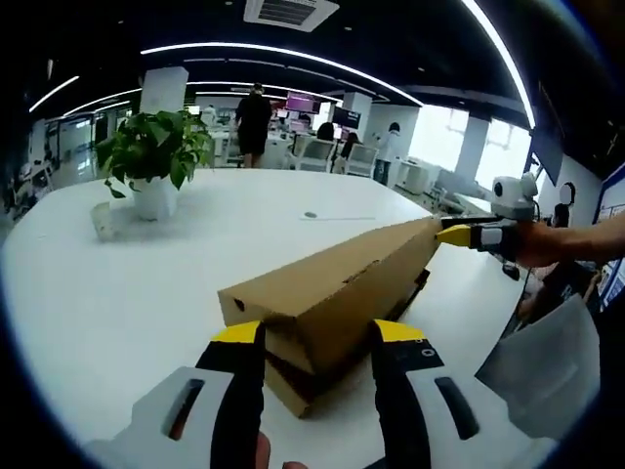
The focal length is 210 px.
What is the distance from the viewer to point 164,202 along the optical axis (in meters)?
0.437

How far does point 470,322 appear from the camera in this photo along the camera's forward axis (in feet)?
1.072

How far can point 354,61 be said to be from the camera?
3.578m

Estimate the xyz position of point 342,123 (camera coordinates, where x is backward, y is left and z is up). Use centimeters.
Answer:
(-368.4, -43.6, 216.8)

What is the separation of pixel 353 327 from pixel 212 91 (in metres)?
7.384

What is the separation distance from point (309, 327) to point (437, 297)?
1.363ft

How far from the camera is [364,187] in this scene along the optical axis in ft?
3.644

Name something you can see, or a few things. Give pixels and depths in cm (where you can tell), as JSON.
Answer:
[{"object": "brown cardboard shoe box", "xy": [293, 386]}, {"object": "potted green plant", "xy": [154, 156], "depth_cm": 33.6}, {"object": "white table", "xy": [146, 283], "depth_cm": 26.6}, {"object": "small cup", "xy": [102, 221]}]

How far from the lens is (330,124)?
8.024ft

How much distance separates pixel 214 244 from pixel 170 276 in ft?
0.435

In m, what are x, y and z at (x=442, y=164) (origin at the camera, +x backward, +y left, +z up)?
(-4.602, -3.270, 1.821)

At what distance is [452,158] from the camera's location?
14.286 ft

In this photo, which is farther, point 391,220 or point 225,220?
point 391,220

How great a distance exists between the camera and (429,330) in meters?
0.309

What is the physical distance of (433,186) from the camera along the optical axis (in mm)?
4579

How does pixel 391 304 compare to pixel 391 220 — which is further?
pixel 391 220

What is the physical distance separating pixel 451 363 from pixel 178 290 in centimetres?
48.0

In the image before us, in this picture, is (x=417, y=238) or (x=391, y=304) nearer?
(x=391, y=304)
